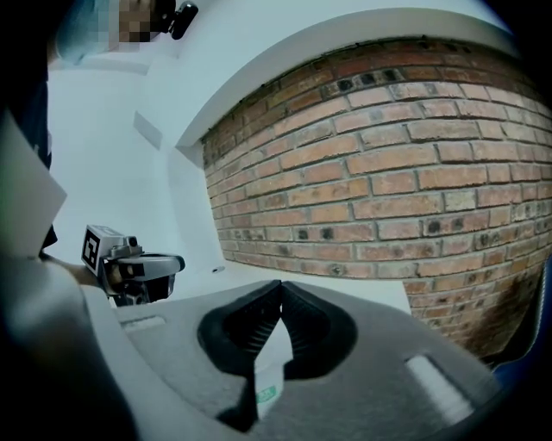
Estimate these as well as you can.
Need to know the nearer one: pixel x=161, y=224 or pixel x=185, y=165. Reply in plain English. Pixel x=161, y=224 is closest.
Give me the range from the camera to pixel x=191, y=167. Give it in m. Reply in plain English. It's about 0.596 m away.
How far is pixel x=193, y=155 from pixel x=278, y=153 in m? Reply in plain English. Approximately 0.530 m.
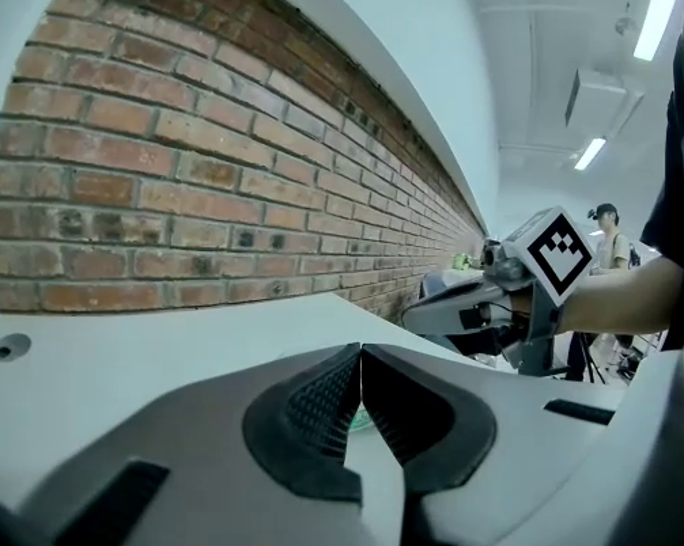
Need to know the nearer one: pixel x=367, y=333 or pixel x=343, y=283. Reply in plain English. Pixel x=367, y=333 is closest.
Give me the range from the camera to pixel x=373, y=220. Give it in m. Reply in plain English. It's about 0.736 m away.
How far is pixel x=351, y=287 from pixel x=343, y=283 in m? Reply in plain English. Approximately 0.053 m.
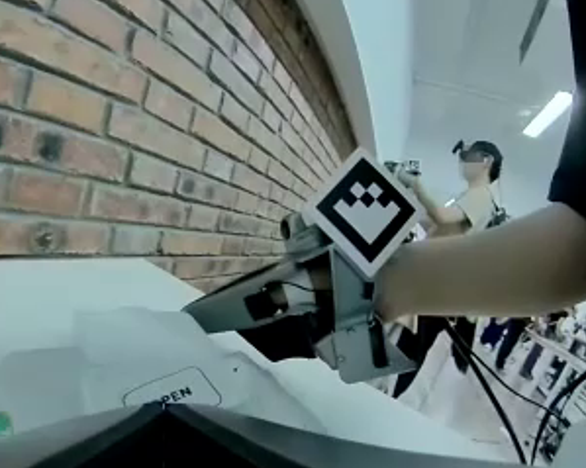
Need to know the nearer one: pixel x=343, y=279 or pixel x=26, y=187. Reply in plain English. Pixel x=343, y=279 is closest.
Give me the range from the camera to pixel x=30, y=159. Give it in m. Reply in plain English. It's about 0.247 m away.
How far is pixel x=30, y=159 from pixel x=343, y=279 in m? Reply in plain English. Approximately 0.350 m.
